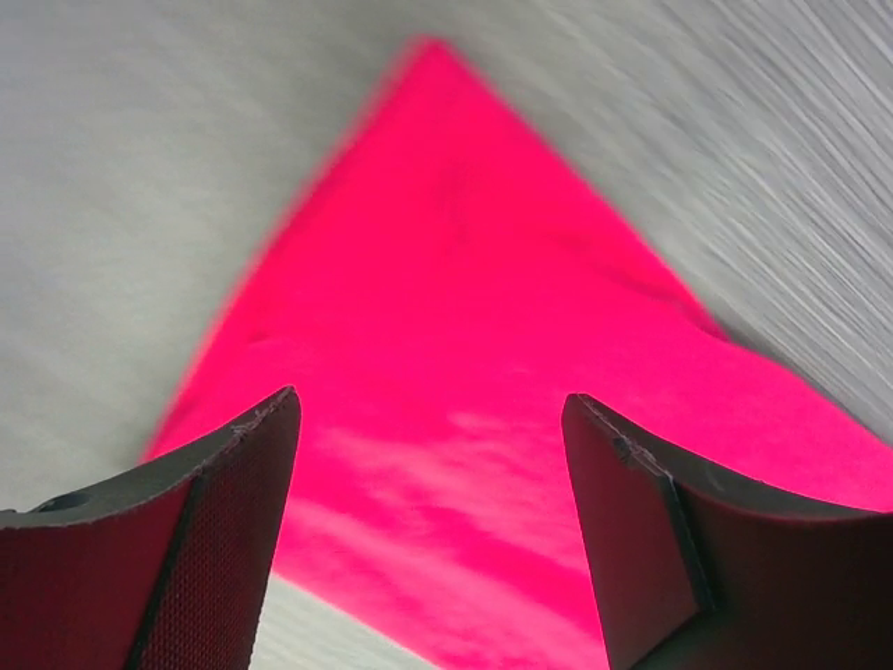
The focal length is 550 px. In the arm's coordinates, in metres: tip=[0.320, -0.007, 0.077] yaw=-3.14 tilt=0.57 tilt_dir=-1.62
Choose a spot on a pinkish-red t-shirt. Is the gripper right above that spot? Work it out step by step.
Pinkish-red t-shirt: pixel (461, 321)
Where the gripper would land: (431, 332)
Error right in the picture ≈ 0.011 m
Error up in the picture ≈ 0.004 m
Picture right, in the arm's axes = (cos(yaw), sin(yaw)) = (cos(-3.14), sin(-3.14)) = (-1.000, -0.002)
Picture up, in the arm's axes = (-sin(yaw), cos(yaw)) = (0.002, -1.000)
Move = error right × picture right + error up × picture up = 0.011 × (-1.000, -0.002) + 0.004 × (0.002, -1.000) = (-0.011, -0.004) m
Target = tip + move = (0.320, -0.007) + (-0.011, -0.004) = (0.309, -0.011) m
Length of the move = √((-0.011)² + (-0.004)²) = 0.012 m
Lined up (within 0.02 m)? 0.012 < 0.02, so yes
